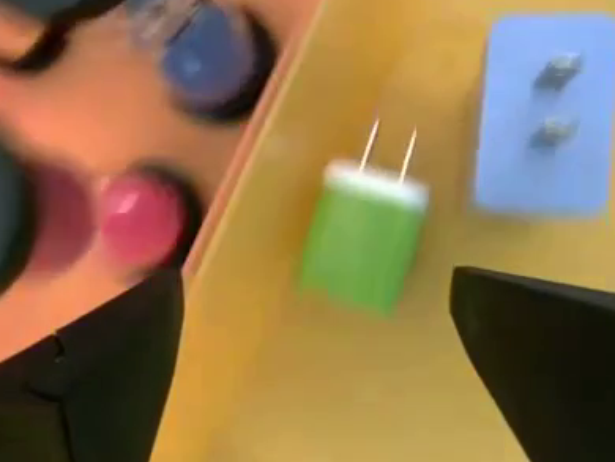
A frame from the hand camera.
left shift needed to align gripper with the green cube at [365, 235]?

No.

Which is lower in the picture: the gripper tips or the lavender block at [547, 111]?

The gripper tips are lower in the picture.

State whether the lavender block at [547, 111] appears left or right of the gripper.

Right, as far as I can tell.

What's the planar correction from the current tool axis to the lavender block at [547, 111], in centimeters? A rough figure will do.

You'd move 5 centimeters to the right and 4 centimeters up.

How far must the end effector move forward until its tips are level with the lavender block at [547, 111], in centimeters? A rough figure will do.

Approximately 2 centimeters.

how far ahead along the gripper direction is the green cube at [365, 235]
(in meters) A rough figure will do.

0.04 meters.

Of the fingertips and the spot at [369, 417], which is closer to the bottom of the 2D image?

The spot at [369, 417] is closer to the bottom edge than the fingertips.

